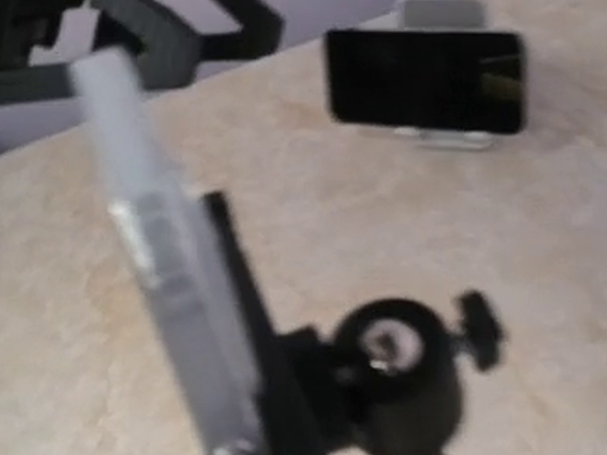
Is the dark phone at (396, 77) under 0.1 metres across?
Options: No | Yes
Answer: Yes
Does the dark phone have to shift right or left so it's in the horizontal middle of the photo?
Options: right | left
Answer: left
